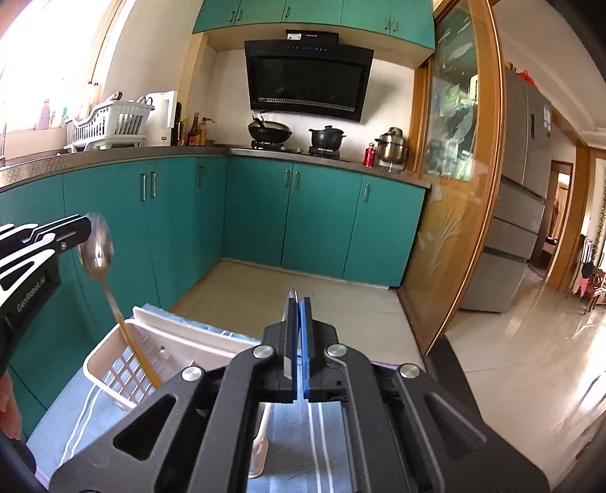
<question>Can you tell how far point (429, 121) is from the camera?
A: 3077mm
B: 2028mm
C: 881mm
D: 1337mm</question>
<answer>D</answer>
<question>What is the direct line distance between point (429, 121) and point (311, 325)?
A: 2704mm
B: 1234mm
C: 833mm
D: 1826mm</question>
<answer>D</answer>
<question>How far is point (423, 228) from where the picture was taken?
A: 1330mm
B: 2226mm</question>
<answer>A</answer>
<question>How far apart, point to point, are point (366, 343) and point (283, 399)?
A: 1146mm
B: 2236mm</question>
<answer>A</answer>
